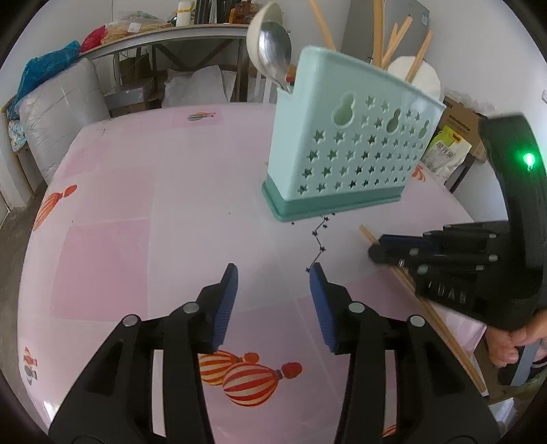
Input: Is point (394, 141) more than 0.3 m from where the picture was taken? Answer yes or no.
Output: no
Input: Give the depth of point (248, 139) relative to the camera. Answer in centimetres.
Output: 29.1 cm
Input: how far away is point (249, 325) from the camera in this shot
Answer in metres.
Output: 0.119 m
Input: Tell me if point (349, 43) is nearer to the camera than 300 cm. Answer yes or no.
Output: yes
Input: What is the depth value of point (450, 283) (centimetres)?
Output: 8.1 cm
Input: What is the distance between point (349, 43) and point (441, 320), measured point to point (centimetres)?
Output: 234.5 cm
